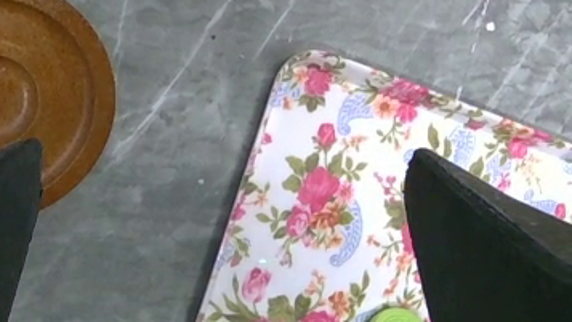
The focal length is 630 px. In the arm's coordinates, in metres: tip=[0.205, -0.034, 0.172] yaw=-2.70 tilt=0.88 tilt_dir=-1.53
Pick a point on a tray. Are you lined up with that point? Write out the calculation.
Tray: at (314, 255)
Where the gripper would land if lowered vertically: (92, 91)
Gap right in the image ~ 0.125 m
Gap up in the image ~ -0.100 m
Image right, in the arm's axes = (cos(yaw), sin(yaw)) = (cos(-2.70), sin(-2.70)) = (-0.904, -0.427)
Image up, in the arm's axes = (-sin(yaw), cos(yaw)) = (0.427, -0.904)
Move = gap right * image right + gap up * image up = 0.125 * (-0.904, -0.427) + (-0.100) * (0.427, -0.904) = (-0.156, 0.037) m
New position = tip + move = (0.205, -0.034) + (-0.156, 0.037) = (0.049, 0.003) m
Length of the move = sqrt((-0.156)**2 + 0.037**2) = 0.160 m
Lined up (within 0.02 m)? 0.160 >= 0.02, so no
